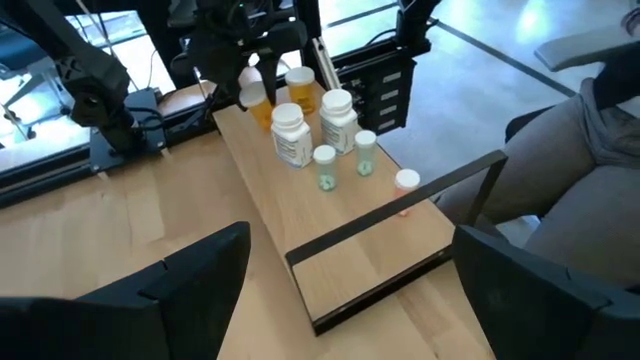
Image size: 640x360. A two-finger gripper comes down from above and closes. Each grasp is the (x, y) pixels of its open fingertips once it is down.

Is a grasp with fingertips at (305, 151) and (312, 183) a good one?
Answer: No

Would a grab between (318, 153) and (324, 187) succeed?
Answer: Yes

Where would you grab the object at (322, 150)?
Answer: [[307, 171], [344, 166]]

